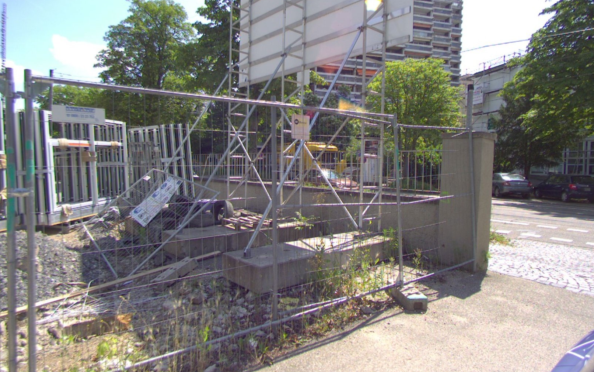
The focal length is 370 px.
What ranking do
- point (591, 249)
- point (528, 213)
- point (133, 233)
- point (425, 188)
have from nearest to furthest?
point (425, 188), point (133, 233), point (591, 249), point (528, 213)

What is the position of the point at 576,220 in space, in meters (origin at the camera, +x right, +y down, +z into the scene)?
(8.78, 1.04, 11.86)

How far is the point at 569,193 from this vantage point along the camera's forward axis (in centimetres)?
2016

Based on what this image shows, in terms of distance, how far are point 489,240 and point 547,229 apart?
11.0 ft

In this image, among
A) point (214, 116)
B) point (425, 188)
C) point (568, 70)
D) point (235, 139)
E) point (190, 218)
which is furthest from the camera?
point (214, 116)

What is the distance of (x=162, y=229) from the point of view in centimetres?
667

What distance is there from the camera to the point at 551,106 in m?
21.7

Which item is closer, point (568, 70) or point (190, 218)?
point (190, 218)

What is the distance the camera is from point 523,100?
25.3 m

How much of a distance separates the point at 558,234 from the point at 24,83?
11761 mm

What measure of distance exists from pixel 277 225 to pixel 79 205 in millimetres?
4808

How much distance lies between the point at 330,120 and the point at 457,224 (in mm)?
44595

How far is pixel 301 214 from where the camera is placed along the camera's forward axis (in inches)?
315

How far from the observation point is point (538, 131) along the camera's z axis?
2527 centimetres

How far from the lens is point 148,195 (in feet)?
23.2

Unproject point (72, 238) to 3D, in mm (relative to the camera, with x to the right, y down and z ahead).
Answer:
(-4445, 1007, 7125)

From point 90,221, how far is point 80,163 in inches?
69.0

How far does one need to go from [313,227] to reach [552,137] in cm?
2471

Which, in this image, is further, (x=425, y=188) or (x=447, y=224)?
(x=425, y=188)

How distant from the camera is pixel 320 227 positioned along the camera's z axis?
7564mm

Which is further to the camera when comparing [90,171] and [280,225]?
[90,171]

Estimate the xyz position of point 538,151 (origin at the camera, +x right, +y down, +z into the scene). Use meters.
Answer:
(16.42, -2.24, 25.39)

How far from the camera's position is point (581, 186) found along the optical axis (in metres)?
19.8
